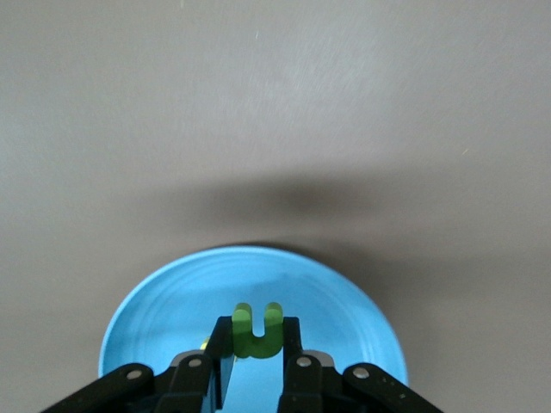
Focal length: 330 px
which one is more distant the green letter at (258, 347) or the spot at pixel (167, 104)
The spot at pixel (167, 104)

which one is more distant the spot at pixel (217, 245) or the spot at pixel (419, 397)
The spot at pixel (217, 245)

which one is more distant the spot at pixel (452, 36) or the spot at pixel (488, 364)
The spot at pixel (488, 364)

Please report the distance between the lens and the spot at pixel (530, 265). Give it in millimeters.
210 mm

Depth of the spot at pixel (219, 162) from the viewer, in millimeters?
208 mm

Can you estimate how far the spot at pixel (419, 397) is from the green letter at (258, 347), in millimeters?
72 mm

